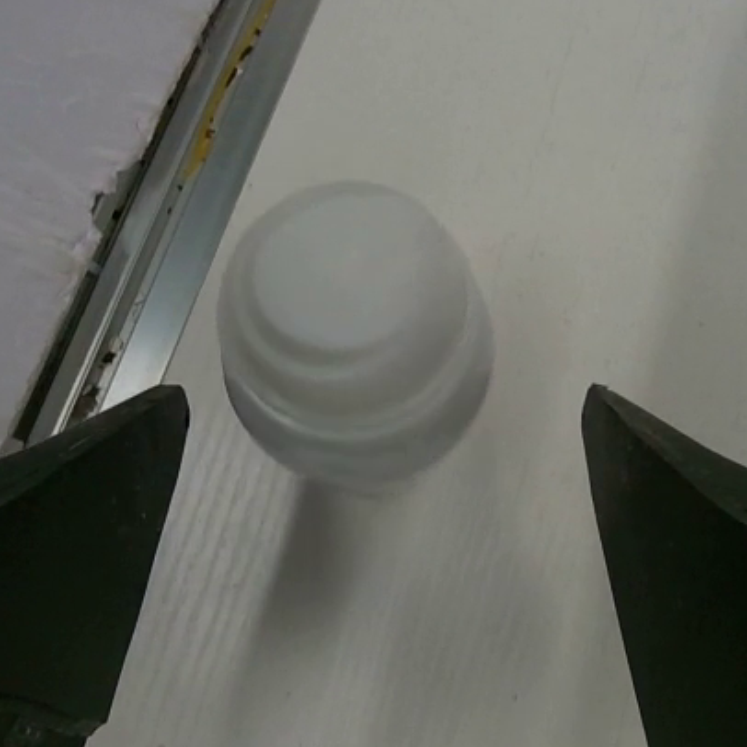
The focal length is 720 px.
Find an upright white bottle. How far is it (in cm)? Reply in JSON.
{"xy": [357, 335], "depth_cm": 23.4}
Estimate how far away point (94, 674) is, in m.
0.111
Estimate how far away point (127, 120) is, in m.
0.249
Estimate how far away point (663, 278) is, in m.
0.241
